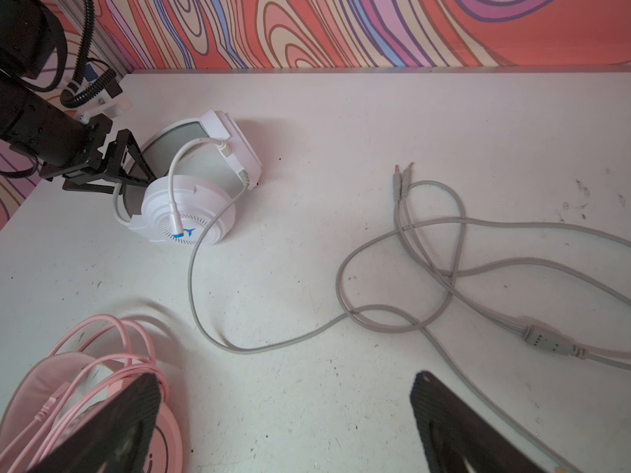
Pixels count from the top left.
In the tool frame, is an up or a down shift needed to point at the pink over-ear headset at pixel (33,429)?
For pointing at the pink over-ear headset at pixel (33,429), the required vertical shift in the tool frame is down.

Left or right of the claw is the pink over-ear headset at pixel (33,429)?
To grasp the pink over-ear headset at pixel (33,429), the jaws have to slide left.

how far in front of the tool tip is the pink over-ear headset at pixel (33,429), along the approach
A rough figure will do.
Depth-wise, along the approach, the pink over-ear headset at pixel (33,429) lies in front of the fingers by 9 centimeters.

